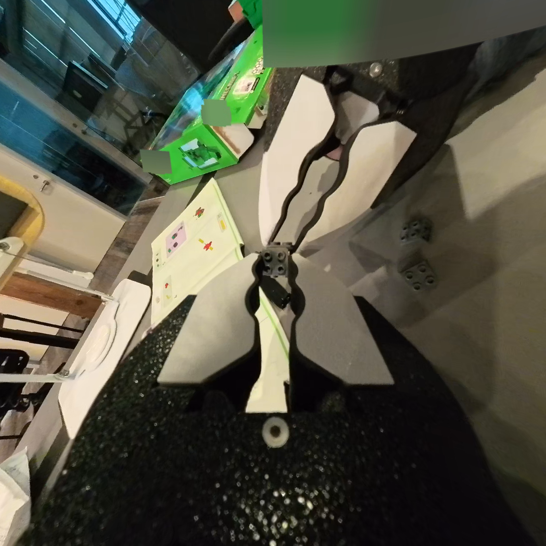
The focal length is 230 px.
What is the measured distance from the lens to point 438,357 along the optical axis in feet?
0.409

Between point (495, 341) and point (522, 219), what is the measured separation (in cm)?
7.2

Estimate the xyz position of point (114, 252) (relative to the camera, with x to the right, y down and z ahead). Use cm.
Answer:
(-203.3, -25.7, 293.8)

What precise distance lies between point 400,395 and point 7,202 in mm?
442

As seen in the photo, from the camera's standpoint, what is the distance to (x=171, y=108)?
126.45 inches

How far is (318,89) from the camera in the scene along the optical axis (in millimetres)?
118

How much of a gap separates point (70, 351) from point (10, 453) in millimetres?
848

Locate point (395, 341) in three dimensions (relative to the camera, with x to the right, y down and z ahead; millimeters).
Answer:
(41, 23, 76)

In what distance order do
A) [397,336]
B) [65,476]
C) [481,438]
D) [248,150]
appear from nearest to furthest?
1. [65,476]
2. [397,336]
3. [481,438]
4. [248,150]

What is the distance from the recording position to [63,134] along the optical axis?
9.329ft

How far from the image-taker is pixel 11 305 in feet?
8.489

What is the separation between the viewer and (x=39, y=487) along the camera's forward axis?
298 millimetres

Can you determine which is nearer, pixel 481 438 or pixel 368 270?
pixel 481 438

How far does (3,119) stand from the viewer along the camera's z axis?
97.74 inches

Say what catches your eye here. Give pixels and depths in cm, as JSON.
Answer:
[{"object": "open instruction booklet", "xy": [195, 245], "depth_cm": 33.2}, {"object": "white tray", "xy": [97, 348], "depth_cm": 35.9}, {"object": "green box", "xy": [206, 142], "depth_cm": 35.2}, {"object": "small dark grey studded brick", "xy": [275, 265], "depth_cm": 13.4}, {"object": "grey table", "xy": [472, 295], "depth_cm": 12.7}]

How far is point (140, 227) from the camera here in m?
2.765

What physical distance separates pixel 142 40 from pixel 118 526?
460.2 cm

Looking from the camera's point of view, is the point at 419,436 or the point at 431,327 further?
the point at 431,327
